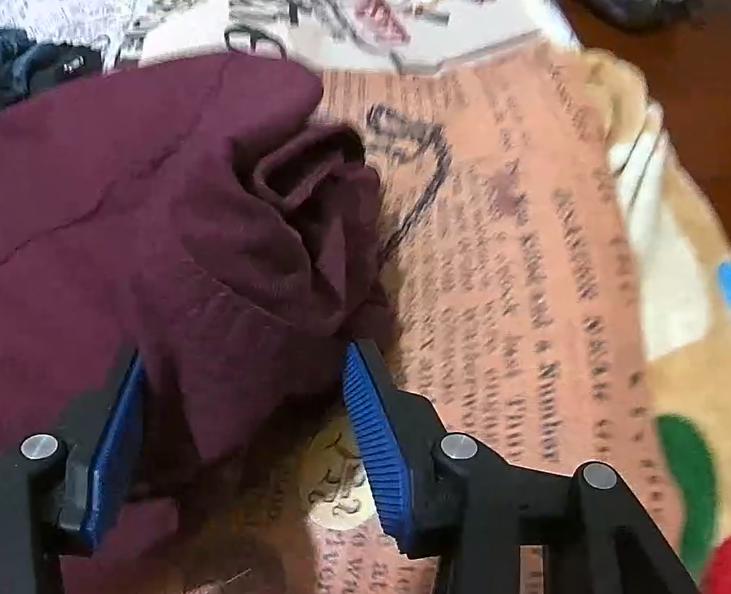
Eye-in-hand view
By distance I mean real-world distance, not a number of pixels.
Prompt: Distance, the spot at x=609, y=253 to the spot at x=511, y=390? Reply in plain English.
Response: It's about 0.089 meters.

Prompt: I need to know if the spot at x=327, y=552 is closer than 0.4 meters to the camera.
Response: Yes.

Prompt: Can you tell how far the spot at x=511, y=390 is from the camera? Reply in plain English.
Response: The camera is 0.177 meters from the spot at x=511, y=390.

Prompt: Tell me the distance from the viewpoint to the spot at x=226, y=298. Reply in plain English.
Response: Around 0.129 meters.

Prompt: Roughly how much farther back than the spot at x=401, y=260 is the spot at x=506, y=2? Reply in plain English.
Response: The spot at x=506, y=2 is farther by 0.204 meters.

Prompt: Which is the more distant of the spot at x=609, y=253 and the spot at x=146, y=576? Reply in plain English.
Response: The spot at x=609, y=253.

